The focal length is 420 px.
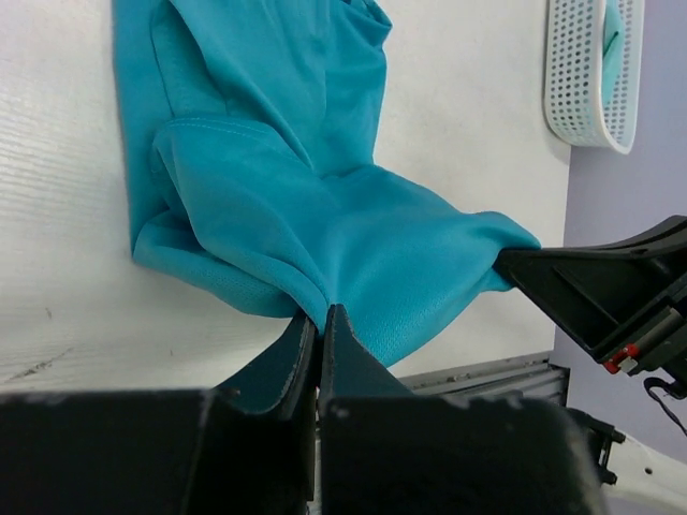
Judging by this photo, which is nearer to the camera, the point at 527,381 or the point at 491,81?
the point at 491,81

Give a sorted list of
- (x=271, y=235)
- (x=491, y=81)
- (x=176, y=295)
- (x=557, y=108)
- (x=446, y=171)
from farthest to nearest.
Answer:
1. (x=557, y=108)
2. (x=491, y=81)
3. (x=446, y=171)
4. (x=176, y=295)
5. (x=271, y=235)

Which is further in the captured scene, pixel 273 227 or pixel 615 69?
pixel 615 69

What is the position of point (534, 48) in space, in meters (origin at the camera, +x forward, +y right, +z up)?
(0.625, 0.288, 0.319)

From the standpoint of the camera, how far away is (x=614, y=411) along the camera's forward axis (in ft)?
2.45

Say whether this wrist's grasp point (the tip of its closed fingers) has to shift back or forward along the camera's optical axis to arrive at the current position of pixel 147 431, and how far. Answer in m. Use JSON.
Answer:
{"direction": "back", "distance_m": 0.119}

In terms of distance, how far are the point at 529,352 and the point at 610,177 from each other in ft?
1.22

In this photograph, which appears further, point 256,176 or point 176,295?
point 176,295

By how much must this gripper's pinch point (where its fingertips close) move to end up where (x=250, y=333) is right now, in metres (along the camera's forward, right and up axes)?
(0.156, -0.061, -0.034)

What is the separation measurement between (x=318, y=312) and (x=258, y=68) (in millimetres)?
209

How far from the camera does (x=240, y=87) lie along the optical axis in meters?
0.26

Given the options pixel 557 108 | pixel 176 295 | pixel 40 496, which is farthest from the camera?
pixel 557 108

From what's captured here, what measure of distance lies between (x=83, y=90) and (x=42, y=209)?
0.07 meters

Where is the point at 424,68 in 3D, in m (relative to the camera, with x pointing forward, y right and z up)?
(0.435, 0.086, 0.201)

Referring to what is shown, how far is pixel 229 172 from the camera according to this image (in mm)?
217

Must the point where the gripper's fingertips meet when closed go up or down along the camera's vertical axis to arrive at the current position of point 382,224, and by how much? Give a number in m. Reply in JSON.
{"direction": "up", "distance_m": 0.037}

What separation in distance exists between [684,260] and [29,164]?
1.171ft

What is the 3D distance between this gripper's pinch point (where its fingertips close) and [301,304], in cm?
1.5

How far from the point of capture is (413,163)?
0.43 m

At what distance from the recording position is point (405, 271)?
0.665 ft

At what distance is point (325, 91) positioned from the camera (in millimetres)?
319

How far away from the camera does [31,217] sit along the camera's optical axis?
209 mm

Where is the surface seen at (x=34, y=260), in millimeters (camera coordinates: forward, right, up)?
(211, -155, 1)

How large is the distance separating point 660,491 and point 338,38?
0.54m

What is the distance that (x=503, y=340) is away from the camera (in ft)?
2.01

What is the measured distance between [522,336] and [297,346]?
63.9 centimetres

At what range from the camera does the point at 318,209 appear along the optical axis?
22.9 cm
